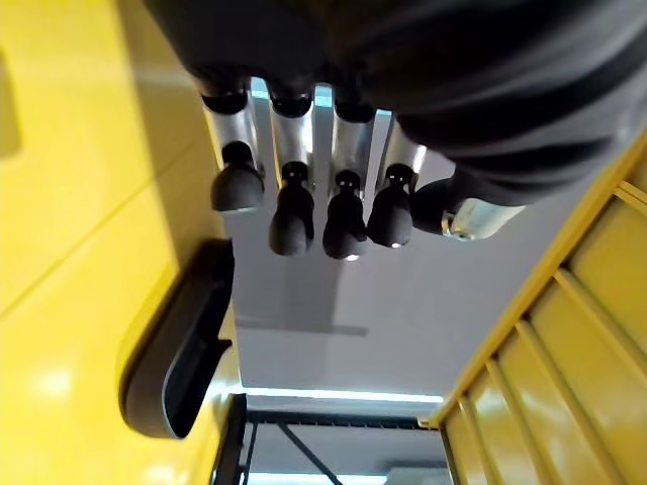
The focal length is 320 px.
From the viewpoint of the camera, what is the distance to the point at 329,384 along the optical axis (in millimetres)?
1351

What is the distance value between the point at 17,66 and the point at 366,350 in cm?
119.2

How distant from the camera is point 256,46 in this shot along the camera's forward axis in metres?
0.063

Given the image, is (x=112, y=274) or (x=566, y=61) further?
(x=112, y=274)

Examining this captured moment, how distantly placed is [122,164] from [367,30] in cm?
26.4

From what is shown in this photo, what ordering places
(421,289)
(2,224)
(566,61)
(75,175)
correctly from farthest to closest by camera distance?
1. (421,289)
2. (75,175)
3. (2,224)
4. (566,61)

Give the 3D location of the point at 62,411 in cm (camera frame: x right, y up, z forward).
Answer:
(-17.6, -9.8, 20.6)

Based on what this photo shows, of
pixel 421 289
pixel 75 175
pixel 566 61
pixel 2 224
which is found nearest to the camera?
pixel 566 61

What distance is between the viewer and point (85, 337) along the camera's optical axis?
0.731 feet

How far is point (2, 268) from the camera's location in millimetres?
156

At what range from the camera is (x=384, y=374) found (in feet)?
4.353

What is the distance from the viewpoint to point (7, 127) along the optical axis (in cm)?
15.0

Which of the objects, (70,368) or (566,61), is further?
(70,368)

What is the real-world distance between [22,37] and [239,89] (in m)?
0.143

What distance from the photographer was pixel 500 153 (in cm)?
6.4

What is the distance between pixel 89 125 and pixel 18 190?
0.230ft

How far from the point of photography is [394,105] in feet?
0.198

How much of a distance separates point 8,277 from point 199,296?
0.776ft

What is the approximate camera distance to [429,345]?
122.2cm

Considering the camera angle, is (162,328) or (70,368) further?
(162,328)

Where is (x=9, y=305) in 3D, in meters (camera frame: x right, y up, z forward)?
(-0.166, -0.022, 0.162)

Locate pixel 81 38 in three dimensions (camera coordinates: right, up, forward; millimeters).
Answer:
(-153, 138, 192)
